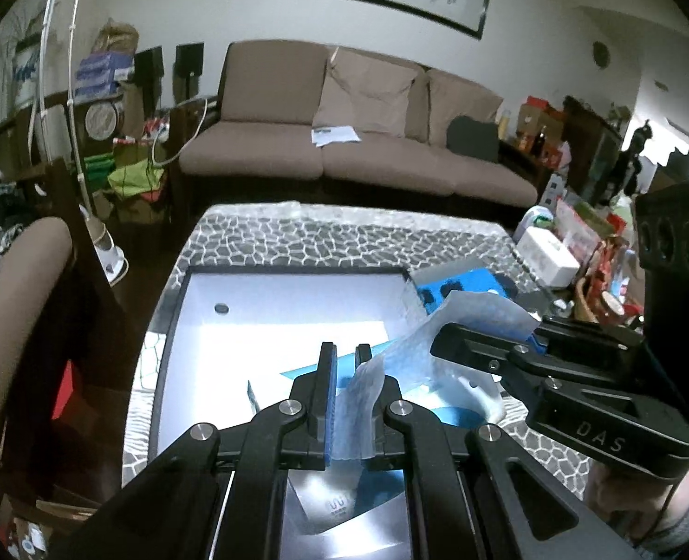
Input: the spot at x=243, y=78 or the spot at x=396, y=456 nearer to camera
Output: the spot at x=396, y=456
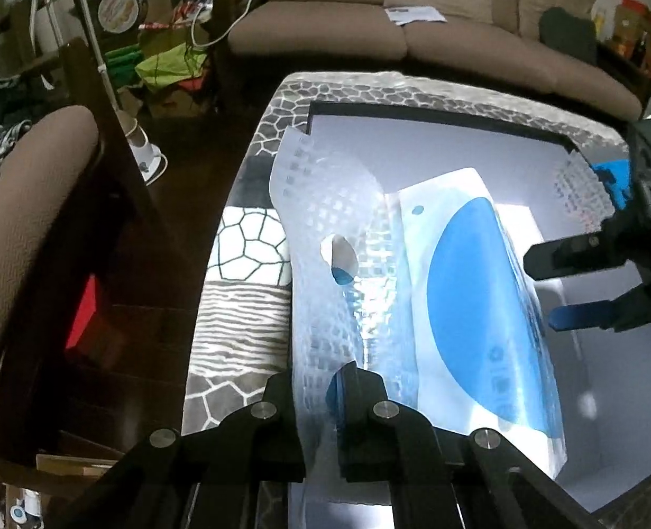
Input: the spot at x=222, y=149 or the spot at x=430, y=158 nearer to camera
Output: the spot at x=430, y=158
